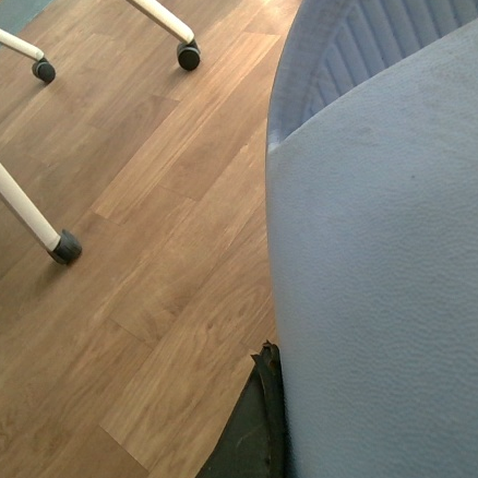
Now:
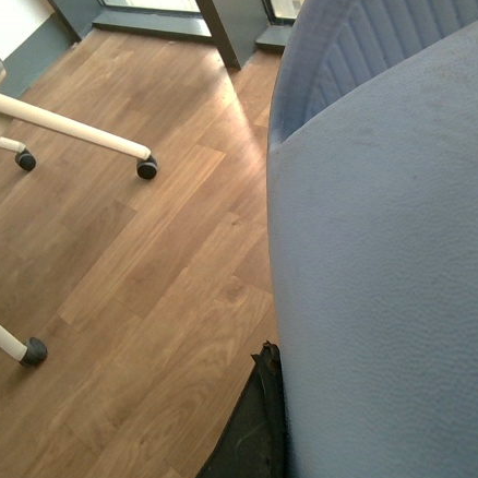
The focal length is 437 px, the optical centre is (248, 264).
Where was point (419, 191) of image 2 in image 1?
on the gripper
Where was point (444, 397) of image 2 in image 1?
on the gripper
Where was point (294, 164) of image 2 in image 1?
on the gripper
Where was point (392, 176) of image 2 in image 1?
on the gripper
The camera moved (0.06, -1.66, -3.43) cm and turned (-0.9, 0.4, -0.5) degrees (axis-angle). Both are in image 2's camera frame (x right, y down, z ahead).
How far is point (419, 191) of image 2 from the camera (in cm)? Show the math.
In image 1: it moves with the camera, so can't triangulate
Depth ≈ 6.3 cm
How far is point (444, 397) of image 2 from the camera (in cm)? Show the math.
In image 1: it moves with the camera, so can't triangulate
Depth ≈ 5.9 cm
